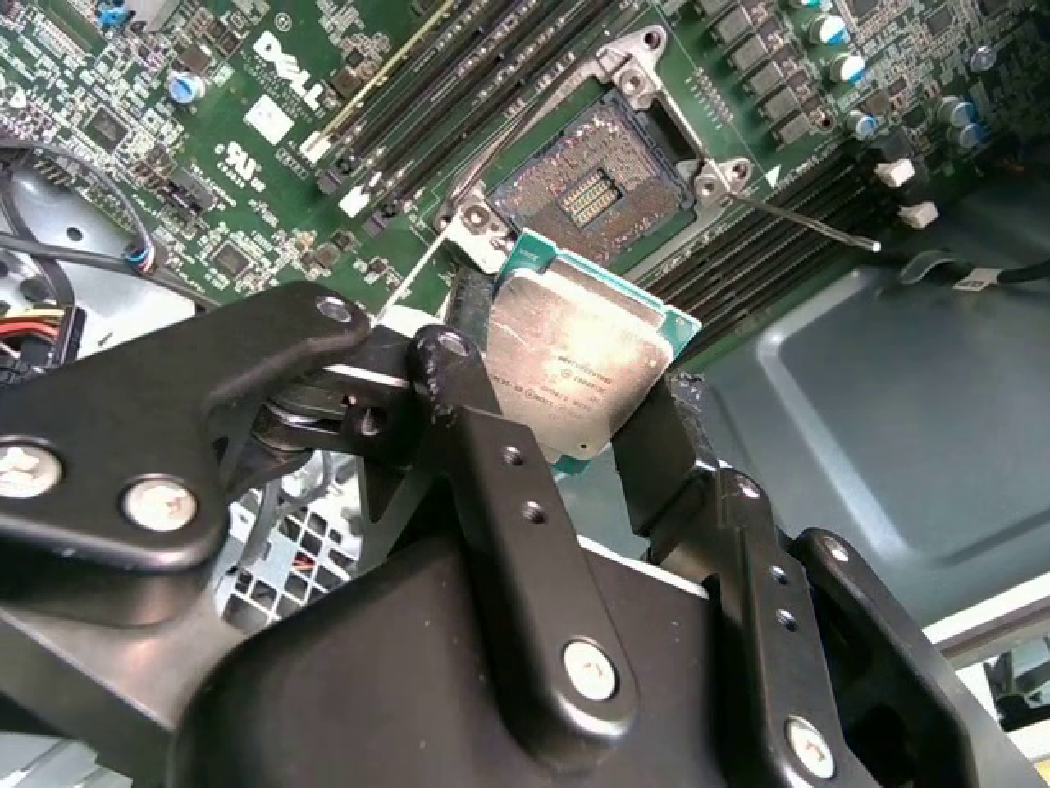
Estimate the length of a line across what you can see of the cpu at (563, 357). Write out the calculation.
Physical size: about 4.0 cm
Edges: (489, 315), (640, 402)
Size in pixels = sqrt((640 - 489)^2 + (402 - 315)^2) = 174 px
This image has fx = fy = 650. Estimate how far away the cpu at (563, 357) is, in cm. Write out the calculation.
Distance from the camera = focal length * physical size / size in pixels = 650 * 4.0 / 174 = 14.9 cm
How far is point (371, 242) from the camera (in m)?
0.249
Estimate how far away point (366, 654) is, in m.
0.061
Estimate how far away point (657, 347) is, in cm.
14.3
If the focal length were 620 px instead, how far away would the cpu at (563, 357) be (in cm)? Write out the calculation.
Distance from the camera = focal length * physical size / size in pixels = 620 * 4.0 / 174 = 14.3 cm
